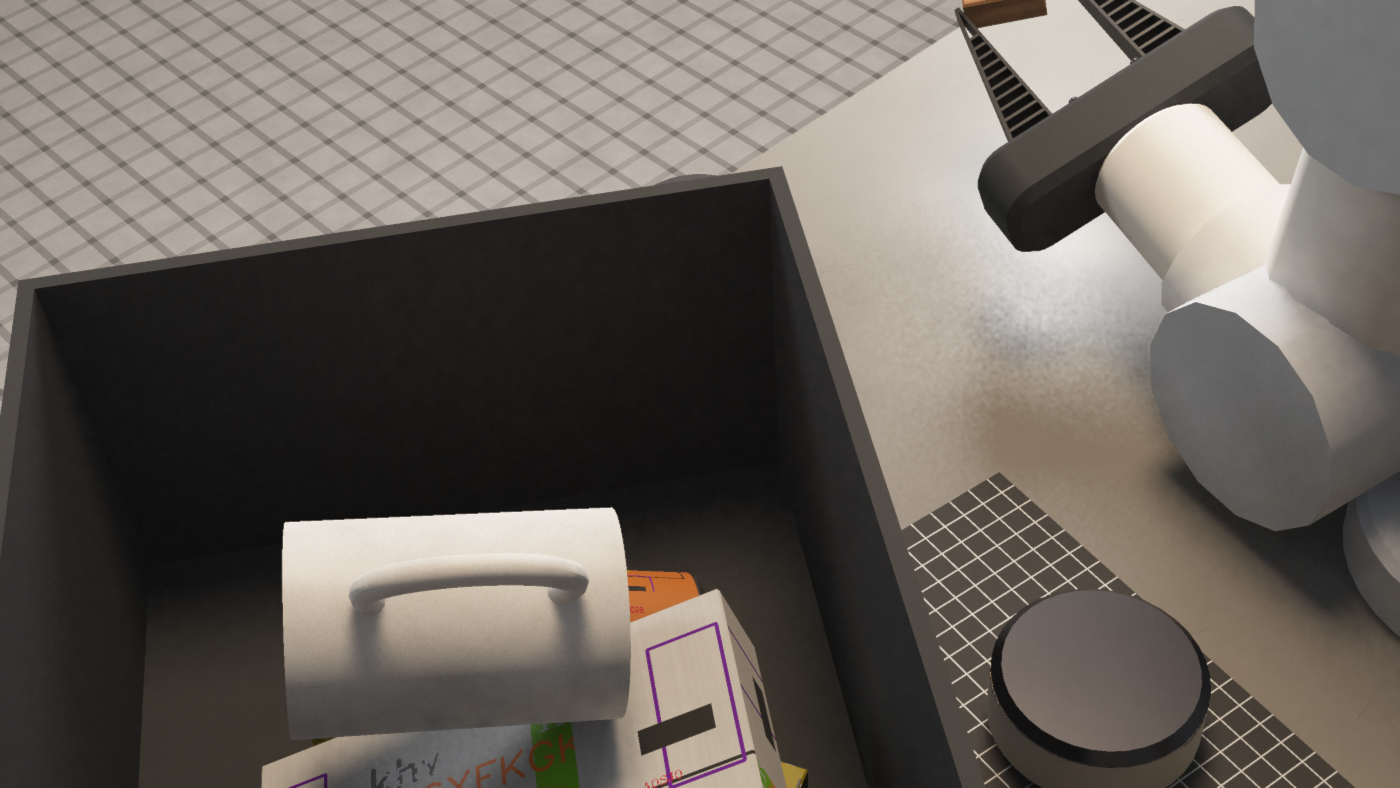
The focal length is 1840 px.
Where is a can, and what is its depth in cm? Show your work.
Location: (1097, 692)
Edges: (988, 688), (1210, 688)
Span in pixels = 1210 - 988 = 222 px
Actual span ≈ 8.5 cm
Depth = focal length · actual span / span in pixels = 1840 · 8.5 / 222 = 70.5 cm
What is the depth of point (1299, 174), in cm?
73.6
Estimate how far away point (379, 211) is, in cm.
234.2
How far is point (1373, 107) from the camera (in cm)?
66.4
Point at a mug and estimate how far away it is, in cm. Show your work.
Location: (454, 637)
Edges: (283, 631), (629, 615)
Span in pixels = √((629 - 283)² + (631 - 615)²) = 346 px
Actual span ≈ 11.2 cm
Depth = focal length · actual span / span in pixels = 1840 · 11.2 / 346 = 59.6 cm
